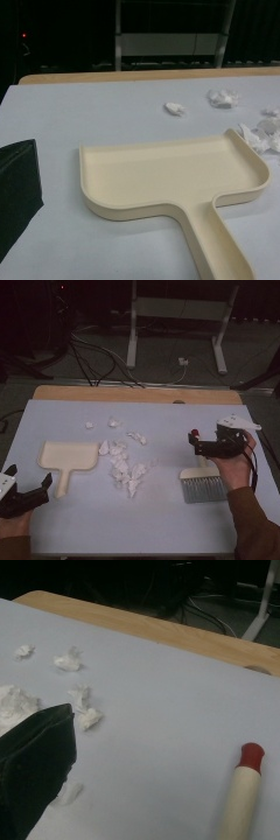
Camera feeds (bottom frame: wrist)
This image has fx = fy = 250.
Out of the brush handle at (x=243, y=792) and the spot at pixel (x=267, y=638), closest to the camera is the brush handle at (x=243, y=792).
Out of the spot at pixel (x=69, y=574) and the spot at pixel (x=47, y=634), closest to the camera is the spot at pixel (x=47, y=634).
Out of the spot at pixel (x=120, y=757) and the spot at pixel (x=56, y=605), closest to the camera is the spot at pixel (x=120, y=757).
Out of the spot at pixel (x=198, y=692) and the spot at pixel (x=3, y=603), closest to the camera is the spot at pixel (x=198, y=692).
The straight-line distance between the spot at pixel (x=120, y=757) and the spot at pixel (x=47, y=634) is 28 cm.
The spot at pixel (x=69, y=574) lies at a distance from the brush handle at (x=243, y=792) of about 154 cm.
The spot at pixel (x=3, y=603) and the spot at pixel (x=267, y=638) are 137 cm apart.
